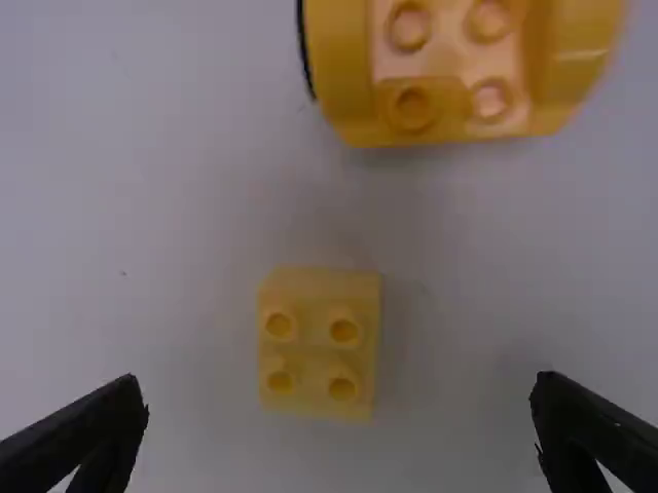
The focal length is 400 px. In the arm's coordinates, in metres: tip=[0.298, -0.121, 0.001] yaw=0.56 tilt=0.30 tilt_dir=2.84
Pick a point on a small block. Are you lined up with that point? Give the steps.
Small block: pixel (311, 354)
Going straight down, the gripper lands at: (346, 376)
Offset right in the picture ≈ -0.009 m
Offset up in the picture ≈ 0.004 m
Picture right, in the arm's axes = (cos(yaw), sin(yaw)) = (cos(0.56), sin(0.56)) = (0.847, 0.531)
Picture up, in the arm's axes = (-sin(yaw), cos(yaw)) = (-0.531, 0.847)
Move = offset right · picture right + offset up · picture up = -0.009 · (0.847, 0.531) + 0.004 · (-0.531, 0.847) = (-0.010, -0.001) m
New position = tip + move = (0.298, -0.121) + (-0.010, -0.001) = (0.288, -0.122) m
Length of the move = √((-0.010)² + (-0.001)²) = 0.010 m
Lined up (within 0.02 m)? 0.010 < 0.02, so yes
